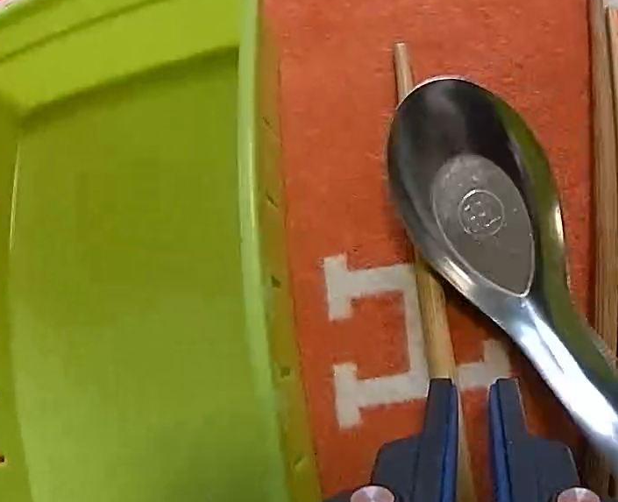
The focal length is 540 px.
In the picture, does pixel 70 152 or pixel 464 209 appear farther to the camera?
pixel 70 152

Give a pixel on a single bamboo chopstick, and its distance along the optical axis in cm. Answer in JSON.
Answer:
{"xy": [435, 334], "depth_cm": 12.8}

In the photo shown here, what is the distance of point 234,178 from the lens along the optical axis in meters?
0.147

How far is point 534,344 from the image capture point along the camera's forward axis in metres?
0.120

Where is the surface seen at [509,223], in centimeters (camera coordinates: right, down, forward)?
(4.9, -0.7, 12.6)

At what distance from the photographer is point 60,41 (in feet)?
0.440

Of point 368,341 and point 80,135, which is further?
point 80,135

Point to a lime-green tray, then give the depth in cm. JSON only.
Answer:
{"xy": [114, 210], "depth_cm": 15.4}

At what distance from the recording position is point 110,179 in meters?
0.156

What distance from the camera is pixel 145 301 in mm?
148

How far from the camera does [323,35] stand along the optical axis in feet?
0.497

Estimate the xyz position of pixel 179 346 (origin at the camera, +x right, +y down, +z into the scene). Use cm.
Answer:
(-3.6, 2.5, 14.3)

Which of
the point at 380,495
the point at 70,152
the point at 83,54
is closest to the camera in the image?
the point at 380,495

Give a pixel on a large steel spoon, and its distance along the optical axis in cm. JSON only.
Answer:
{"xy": [480, 210], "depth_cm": 12.9}

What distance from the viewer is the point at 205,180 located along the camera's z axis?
0.489 feet

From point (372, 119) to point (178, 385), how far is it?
89mm

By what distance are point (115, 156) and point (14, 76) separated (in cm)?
4.6

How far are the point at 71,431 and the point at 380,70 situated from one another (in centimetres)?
13.8

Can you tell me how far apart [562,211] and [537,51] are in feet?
0.159

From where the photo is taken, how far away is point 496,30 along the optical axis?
0.460 feet
